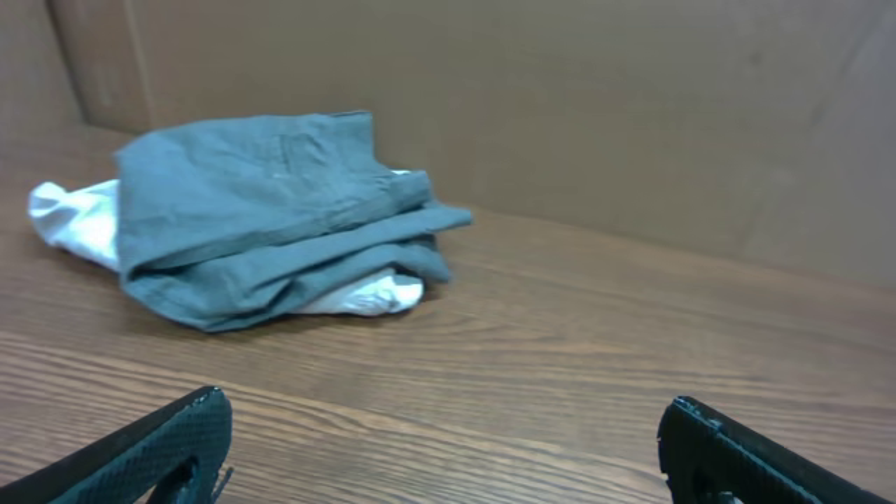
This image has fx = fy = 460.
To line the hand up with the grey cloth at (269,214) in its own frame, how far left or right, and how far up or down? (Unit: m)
Move 0.144 metres left and 0.059 metres down.

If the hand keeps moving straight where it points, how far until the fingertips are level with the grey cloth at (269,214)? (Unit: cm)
26.8 centimetres or so.

